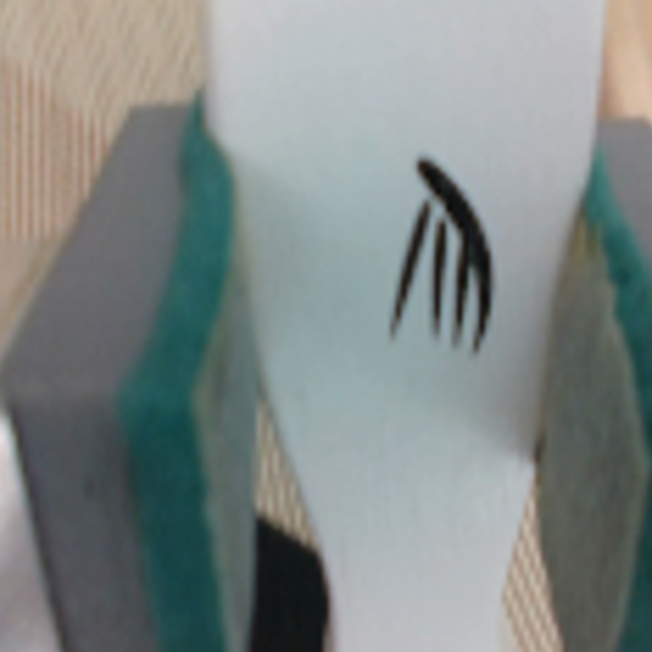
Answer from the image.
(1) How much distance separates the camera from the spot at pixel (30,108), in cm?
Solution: The camera is 12.6cm from the spot at pixel (30,108).
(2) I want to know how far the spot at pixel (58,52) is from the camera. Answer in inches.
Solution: Approximately 4.9in.
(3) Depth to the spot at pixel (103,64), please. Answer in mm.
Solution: Its depth is about 124mm.
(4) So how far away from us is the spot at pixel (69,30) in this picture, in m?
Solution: It's about 0.122m away.
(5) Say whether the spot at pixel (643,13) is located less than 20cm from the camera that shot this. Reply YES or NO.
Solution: YES
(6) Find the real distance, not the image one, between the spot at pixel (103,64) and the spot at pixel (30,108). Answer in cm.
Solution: Looks like 1.5cm.
